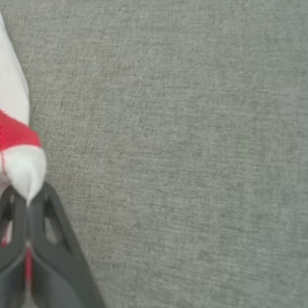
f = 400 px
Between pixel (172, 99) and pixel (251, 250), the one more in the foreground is pixel (251, 250).
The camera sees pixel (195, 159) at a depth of 0.168 m.
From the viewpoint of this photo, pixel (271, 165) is 0.169 m away.
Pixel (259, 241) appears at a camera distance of 0.152 m.
